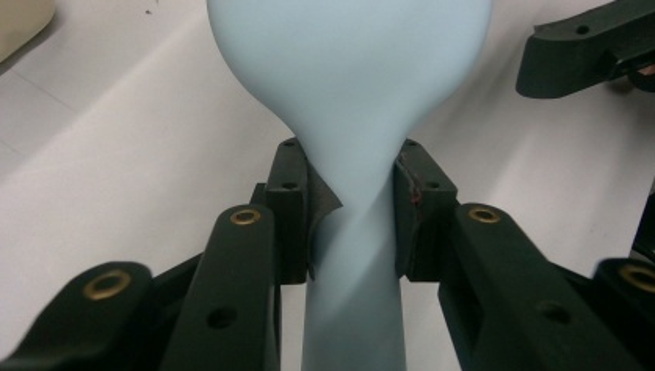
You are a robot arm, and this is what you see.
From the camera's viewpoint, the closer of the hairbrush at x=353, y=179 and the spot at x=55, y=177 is the hairbrush at x=353, y=179.
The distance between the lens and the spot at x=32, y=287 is 14 cm.
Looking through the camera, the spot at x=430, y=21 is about 7 cm away.
